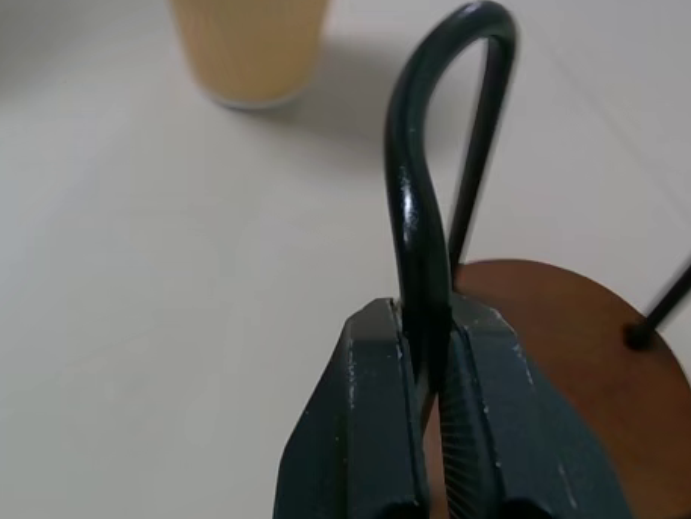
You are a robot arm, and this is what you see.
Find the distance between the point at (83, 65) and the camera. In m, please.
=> around 0.252 meters
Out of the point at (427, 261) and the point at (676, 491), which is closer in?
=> the point at (427, 261)
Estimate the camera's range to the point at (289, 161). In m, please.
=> around 0.243 meters
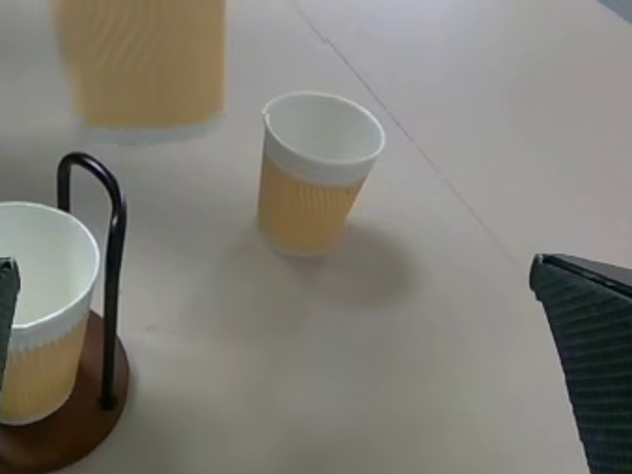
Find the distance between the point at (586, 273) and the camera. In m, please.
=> around 0.099 meters
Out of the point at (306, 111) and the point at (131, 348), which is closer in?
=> the point at (131, 348)
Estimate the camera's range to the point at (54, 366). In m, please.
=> around 0.321 meters
